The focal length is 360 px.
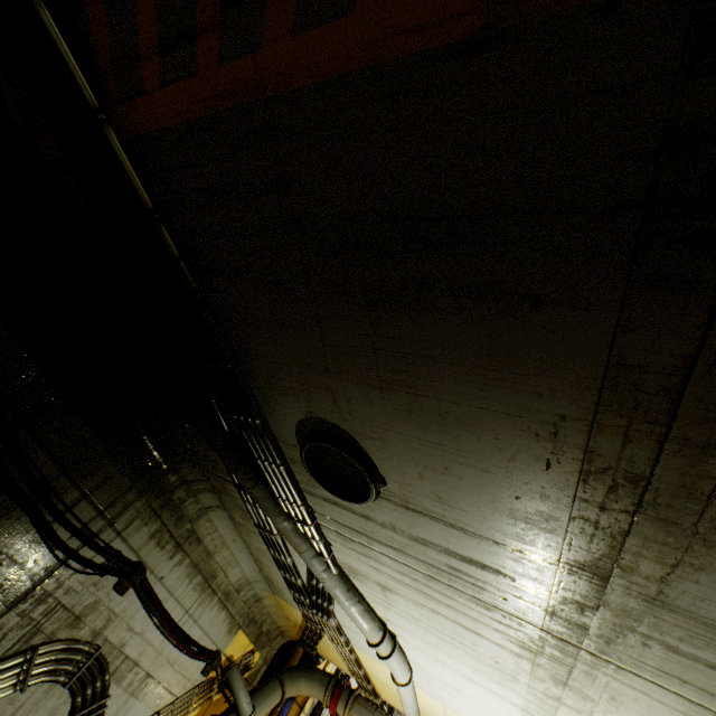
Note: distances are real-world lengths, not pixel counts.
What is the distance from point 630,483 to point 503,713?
4.52m

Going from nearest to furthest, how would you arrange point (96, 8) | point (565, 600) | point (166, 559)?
1. point (96, 8)
2. point (565, 600)
3. point (166, 559)

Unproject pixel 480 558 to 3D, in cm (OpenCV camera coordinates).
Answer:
(99, 162, 289)

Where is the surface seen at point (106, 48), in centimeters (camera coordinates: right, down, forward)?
(-144, -178, 206)

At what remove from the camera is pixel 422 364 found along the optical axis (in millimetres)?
2123

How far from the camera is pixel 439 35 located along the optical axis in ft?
4.20

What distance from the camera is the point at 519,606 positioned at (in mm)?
2977

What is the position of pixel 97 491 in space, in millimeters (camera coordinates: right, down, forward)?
(-3238, 1664, 4457)

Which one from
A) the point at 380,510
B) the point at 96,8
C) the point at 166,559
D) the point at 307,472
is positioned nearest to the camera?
the point at 96,8

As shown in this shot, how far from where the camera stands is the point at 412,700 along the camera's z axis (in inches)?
214

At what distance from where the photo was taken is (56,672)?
4.32 meters

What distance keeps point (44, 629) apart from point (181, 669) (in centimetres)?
284

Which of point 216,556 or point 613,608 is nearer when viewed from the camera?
point 613,608

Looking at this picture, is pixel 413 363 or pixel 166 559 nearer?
pixel 413 363

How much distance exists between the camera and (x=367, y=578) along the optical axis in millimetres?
4312

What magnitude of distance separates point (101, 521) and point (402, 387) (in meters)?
4.60

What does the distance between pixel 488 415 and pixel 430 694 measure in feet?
19.5

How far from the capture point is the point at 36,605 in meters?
4.08

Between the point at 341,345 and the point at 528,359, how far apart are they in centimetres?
114

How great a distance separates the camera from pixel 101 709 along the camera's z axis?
15.8 ft

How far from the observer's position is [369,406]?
2574mm

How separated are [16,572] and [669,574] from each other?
5872mm

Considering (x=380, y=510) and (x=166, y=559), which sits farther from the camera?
(x=166, y=559)
